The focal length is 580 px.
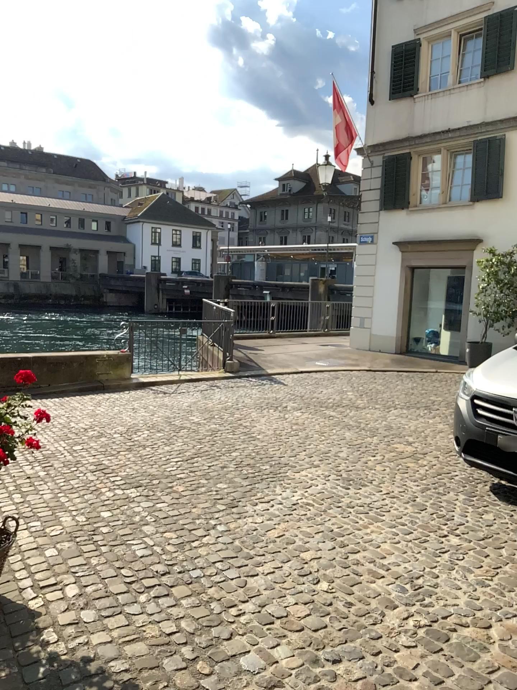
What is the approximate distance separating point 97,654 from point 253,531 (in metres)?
1.39

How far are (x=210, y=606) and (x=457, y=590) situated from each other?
1.25 m

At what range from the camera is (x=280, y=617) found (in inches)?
103

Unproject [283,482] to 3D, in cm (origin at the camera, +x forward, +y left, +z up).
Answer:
(448, -18, -108)

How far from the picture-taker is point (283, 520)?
148 inches

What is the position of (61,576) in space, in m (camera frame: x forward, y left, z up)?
(2.97, 1.02, -1.21)

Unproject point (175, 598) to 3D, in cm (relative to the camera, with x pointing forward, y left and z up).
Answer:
(276, 41, -123)

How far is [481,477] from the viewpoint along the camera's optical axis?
4.66m

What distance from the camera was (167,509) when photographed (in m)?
3.96

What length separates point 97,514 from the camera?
12.7 feet

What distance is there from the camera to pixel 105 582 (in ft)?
9.59

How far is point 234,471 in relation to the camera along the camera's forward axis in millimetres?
4754

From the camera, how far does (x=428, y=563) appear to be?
317 centimetres

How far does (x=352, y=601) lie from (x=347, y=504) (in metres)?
1.29

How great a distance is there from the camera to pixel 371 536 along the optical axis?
3512 millimetres
